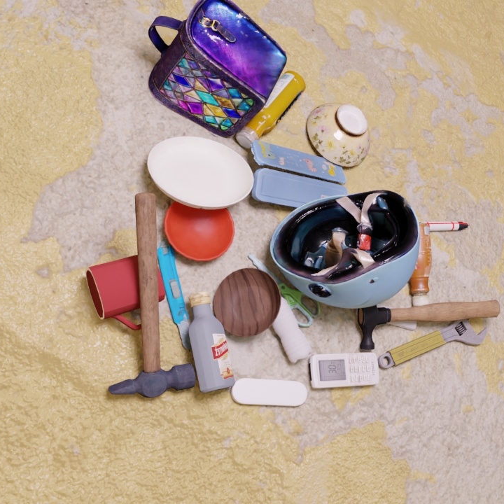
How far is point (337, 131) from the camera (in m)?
1.26
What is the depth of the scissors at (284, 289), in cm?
117.4
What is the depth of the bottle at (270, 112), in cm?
124.0
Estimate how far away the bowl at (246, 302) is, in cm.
110.8
